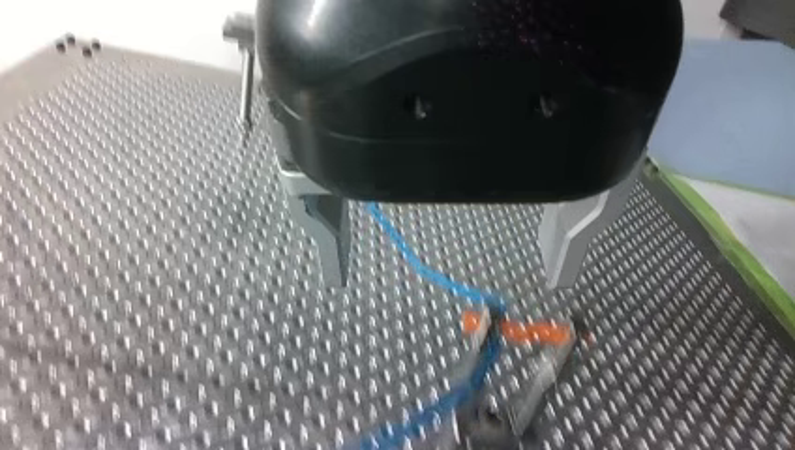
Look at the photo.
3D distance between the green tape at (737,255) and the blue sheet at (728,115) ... 22 in
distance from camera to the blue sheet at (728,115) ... 43 in
